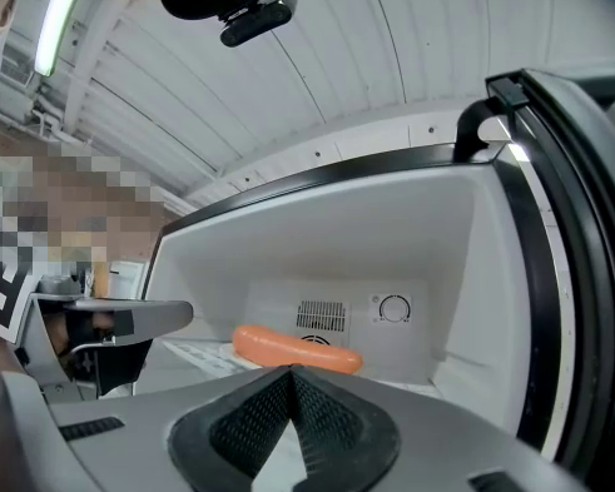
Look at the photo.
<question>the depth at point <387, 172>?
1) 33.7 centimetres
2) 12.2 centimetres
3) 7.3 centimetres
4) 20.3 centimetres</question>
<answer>2</answer>
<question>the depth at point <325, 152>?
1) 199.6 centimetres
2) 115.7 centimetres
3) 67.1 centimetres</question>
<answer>1</answer>
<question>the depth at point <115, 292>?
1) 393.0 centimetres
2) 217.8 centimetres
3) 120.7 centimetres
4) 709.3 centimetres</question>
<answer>3</answer>
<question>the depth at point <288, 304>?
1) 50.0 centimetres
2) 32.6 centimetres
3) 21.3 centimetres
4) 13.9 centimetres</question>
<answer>2</answer>
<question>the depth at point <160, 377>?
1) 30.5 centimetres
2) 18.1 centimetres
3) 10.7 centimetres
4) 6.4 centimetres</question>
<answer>2</answer>
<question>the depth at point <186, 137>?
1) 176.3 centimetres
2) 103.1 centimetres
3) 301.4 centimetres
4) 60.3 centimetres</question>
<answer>1</answer>
